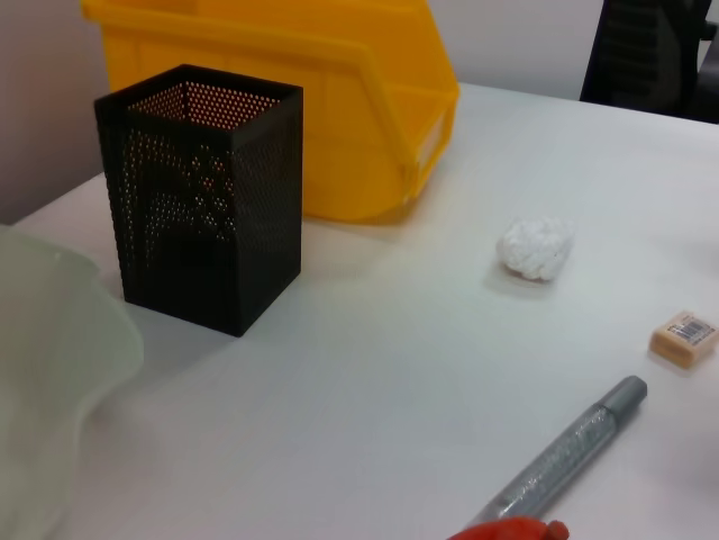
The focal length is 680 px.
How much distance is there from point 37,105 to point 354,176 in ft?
0.802

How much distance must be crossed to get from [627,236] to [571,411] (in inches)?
7.44

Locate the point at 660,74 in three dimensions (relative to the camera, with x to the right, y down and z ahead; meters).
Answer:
(0.643, -0.413, 1.443)

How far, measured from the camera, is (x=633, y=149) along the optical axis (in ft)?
1.946

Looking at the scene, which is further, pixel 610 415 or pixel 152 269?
pixel 152 269

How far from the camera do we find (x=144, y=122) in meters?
0.296

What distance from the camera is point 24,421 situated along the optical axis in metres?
0.285

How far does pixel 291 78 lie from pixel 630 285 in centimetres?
23.3

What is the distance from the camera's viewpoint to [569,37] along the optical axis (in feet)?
2.339

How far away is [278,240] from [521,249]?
14.3cm

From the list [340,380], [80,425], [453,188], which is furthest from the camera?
[453,188]

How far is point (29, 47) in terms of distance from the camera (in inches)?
18.65

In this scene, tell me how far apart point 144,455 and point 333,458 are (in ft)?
0.248

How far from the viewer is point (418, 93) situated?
0.503m

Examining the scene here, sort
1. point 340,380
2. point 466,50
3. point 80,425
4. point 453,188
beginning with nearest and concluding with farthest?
1. point 80,425
2. point 340,380
3. point 453,188
4. point 466,50

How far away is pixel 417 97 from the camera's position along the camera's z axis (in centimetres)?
50.2

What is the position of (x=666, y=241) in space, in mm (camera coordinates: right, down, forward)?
(208, -21, 456)

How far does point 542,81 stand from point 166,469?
0.614 meters

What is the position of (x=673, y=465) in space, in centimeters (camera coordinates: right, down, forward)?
(13.5, 8.1, 29.0)

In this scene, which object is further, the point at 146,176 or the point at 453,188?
the point at 453,188

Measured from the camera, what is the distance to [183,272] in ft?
1.098

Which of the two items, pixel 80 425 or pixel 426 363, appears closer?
pixel 80 425

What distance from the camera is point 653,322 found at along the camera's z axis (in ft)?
1.237
